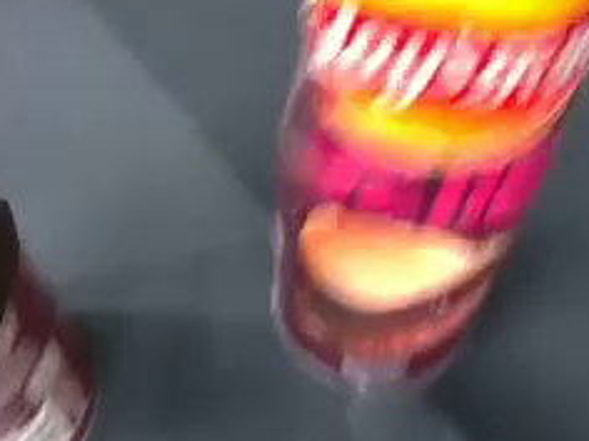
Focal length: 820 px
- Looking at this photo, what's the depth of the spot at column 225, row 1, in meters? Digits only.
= 0.347
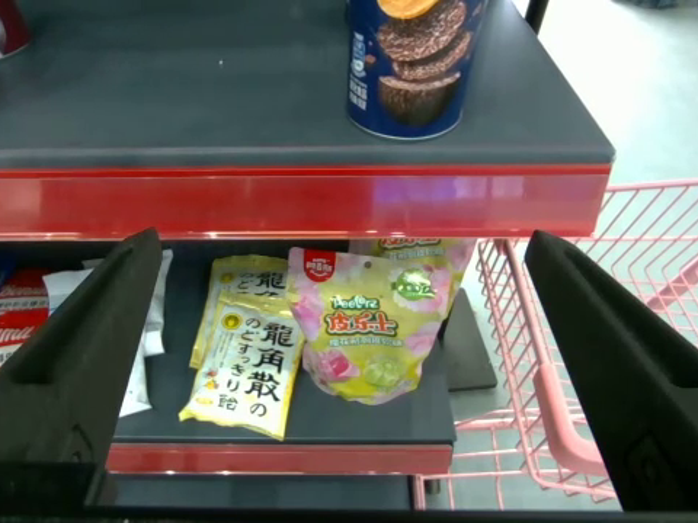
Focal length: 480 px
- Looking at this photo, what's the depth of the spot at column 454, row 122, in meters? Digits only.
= 0.266
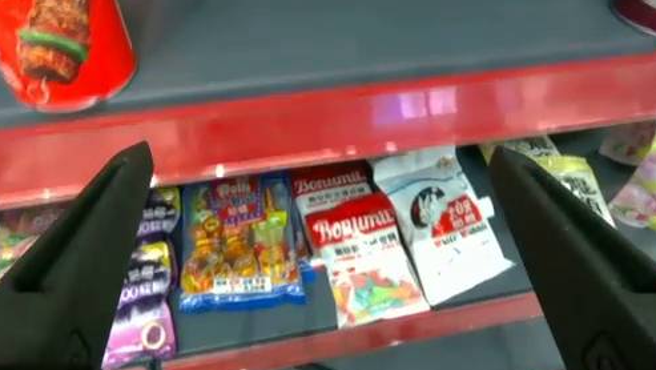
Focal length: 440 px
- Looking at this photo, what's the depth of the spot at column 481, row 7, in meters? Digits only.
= 0.290
